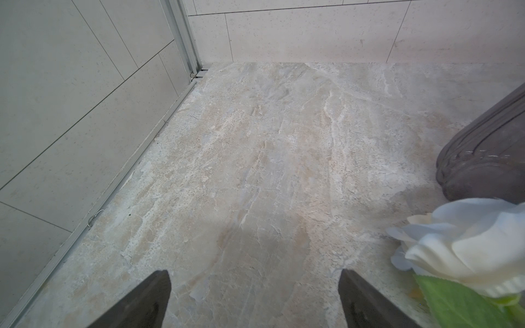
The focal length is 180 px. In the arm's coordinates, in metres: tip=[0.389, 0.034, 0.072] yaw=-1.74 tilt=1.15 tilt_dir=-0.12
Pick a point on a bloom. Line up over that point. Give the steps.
Bloom: at (462, 244)
Going straight down, the gripper lands at: (264, 293)
Gap right in the image ≈ 0.117 m
Gap up in the image ≈ 0.014 m
Image right, in the arm's axes = (cos(yaw), sin(yaw)) = (cos(-1.74), sin(-1.74)) = (-0.168, -0.986)
Image up, in the arm's axes = (-sin(yaw), cos(yaw)) = (0.986, -0.168)
Move = gap right * image right + gap up * image up = 0.117 * (-0.168, -0.986) + 0.014 * (0.986, -0.168) = (-0.006, -0.118) m
Target = tip + move = (0.389, 0.034) + (-0.006, -0.118) = (0.383, -0.084) m
Length of the move = sqrt((-0.006)^2 + (-0.118)^2) = 0.118 m
Lined up already (within 0.02 m)? 0.118 >= 0.02, so no
